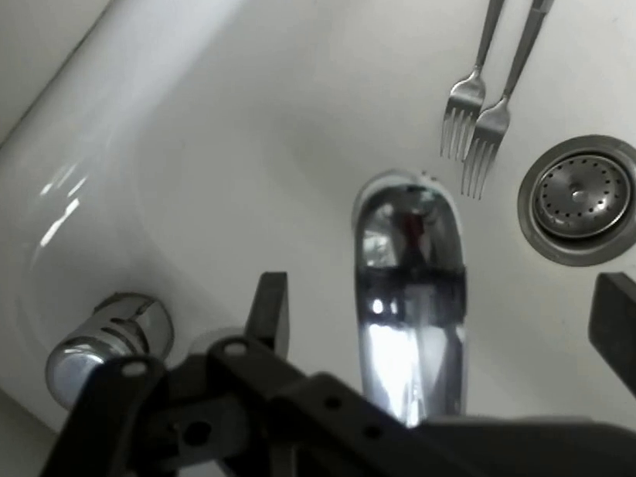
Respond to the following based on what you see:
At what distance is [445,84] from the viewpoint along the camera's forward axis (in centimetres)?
45.0

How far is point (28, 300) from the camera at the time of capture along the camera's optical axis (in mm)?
309

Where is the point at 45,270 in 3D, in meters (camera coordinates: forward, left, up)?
(0.304, 0.143, -0.017)

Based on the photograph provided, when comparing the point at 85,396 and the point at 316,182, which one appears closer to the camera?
the point at 85,396

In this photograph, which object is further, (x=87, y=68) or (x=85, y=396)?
(x=87, y=68)

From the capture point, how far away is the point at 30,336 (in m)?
0.315

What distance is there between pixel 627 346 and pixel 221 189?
1.142 ft

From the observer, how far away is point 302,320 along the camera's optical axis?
475 mm

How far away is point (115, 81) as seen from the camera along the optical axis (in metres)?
0.277

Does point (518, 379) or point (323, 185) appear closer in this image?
point (323, 185)

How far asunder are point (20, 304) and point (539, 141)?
1.285ft

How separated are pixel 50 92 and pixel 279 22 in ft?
0.602

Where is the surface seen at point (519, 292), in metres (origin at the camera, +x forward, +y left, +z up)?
(0.496, -0.178, -0.048)

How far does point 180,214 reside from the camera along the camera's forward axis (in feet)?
1.049

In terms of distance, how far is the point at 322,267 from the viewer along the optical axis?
1.563ft

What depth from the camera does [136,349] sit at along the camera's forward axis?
0.892ft

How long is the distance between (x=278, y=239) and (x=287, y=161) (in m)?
0.064

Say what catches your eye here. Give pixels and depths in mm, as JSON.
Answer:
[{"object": "drain strainer", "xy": [585, 199], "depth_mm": 478}, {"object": "chrome sprayer", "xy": [110, 342], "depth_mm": 264}]
